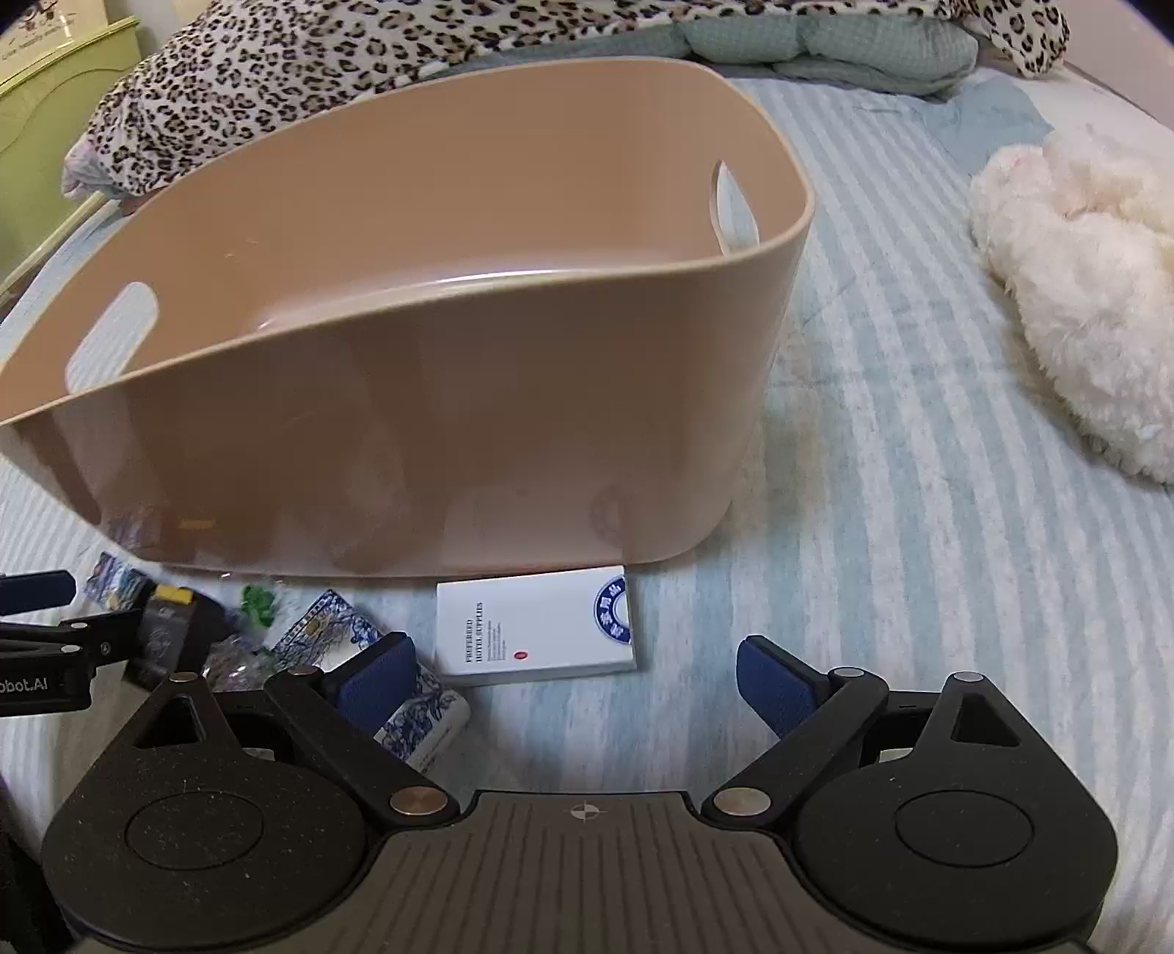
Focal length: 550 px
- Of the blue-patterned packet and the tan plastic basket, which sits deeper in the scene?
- the blue-patterned packet
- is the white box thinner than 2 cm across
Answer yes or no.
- no
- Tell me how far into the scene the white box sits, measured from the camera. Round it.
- 16 cm
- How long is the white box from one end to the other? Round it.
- 6 cm
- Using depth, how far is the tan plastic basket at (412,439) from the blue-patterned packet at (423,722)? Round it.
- 8 cm
